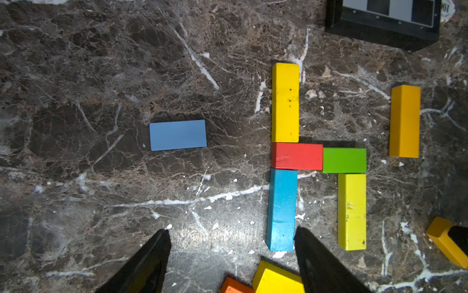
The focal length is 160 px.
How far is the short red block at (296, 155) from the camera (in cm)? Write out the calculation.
True size ≈ 6.3 cm
Edge pixels: (271, 155), (322, 157)
Size in the image = sqrt((322 - 271)^2 + (157 - 155)^2) = 51 px
Distance = focal length * true size / size in the image = 160 * 6.3 / 51 = 19.8 cm
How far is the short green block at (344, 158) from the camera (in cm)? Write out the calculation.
True size ≈ 2.9 cm
Edge pixels: (344, 148), (344, 173)
Size in the image = 173 - 148 = 25 px
Distance = focal length * true size / size in the image = 160 * 2.9 / 25 = 18.6 cm
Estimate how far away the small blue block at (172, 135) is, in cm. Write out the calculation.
True size ≈ 6.0 cm
Edge pixels: (150, 137), (205, 133)
Size in the image = sqrt((205 - 150)^2 + (137 - 133)^2) = 55 px
Distance = focal length * true size / size in the image = 160 * 6.0 / 55 = 17.5 cm
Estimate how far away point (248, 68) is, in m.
0.208
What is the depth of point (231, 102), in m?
0.205
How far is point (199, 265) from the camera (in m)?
0.195
